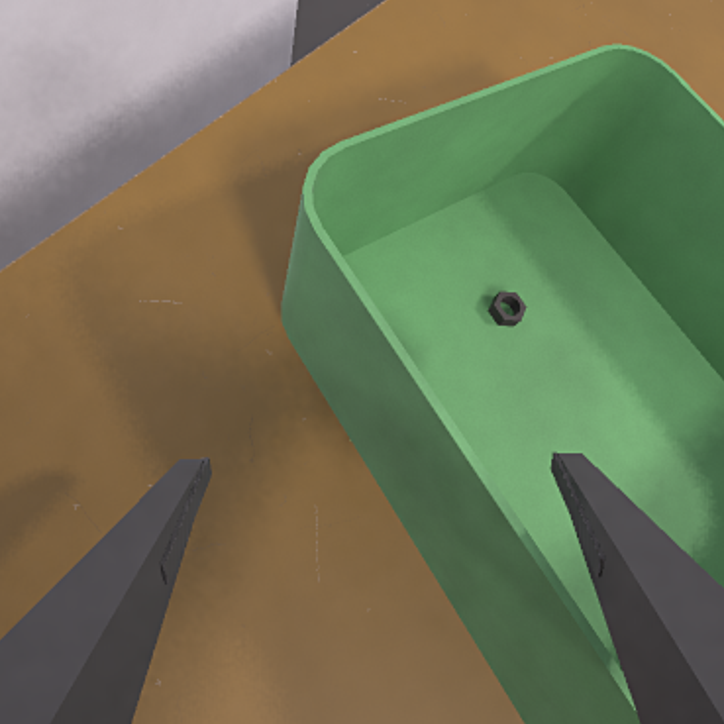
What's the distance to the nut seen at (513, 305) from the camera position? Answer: About 22.3 centimeters.
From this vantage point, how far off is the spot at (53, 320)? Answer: 18.9 centimeters, roughly.
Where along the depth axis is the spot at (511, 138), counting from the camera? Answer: The camera is 20.4 centimeters from the spot at (511, 138).
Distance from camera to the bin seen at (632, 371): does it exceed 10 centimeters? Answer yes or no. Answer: yes
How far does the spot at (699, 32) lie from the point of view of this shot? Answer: 33.0 centimeters or so.
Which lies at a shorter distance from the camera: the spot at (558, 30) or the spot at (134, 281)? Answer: The spot at (134, 281) is nearer the lens.
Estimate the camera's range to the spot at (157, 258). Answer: Around 20.3 centimeters.
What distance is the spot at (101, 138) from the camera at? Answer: 63.6 centimeters from the camera.
